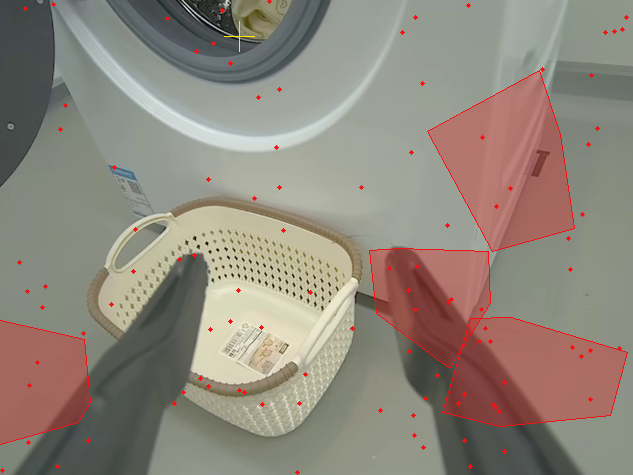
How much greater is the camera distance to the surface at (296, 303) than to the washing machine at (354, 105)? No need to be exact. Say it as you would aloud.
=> eight inches
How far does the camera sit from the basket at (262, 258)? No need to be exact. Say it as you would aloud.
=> twenty-five inches
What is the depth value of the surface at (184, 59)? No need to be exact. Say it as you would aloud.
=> twenty inches
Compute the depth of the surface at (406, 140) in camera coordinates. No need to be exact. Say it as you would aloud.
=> sixteen inches
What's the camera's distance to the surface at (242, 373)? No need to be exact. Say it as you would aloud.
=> twenty-two inches
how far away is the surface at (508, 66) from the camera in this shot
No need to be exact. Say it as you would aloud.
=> thirteen inches
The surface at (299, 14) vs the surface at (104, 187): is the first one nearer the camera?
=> yep
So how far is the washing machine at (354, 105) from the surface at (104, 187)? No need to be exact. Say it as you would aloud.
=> twenty-eight inches
